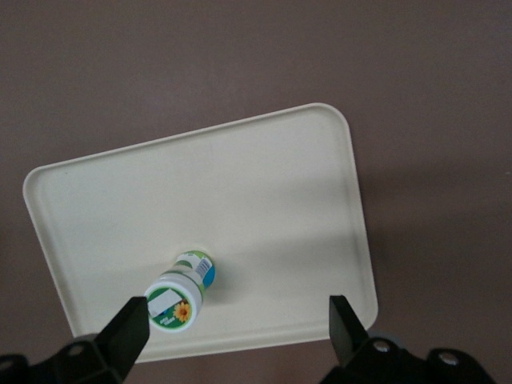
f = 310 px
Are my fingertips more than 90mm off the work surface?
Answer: yes
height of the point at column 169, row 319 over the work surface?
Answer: approx. 101mm
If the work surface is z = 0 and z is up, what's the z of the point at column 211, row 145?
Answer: approx. 0mm
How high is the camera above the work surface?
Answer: approx. 337mm
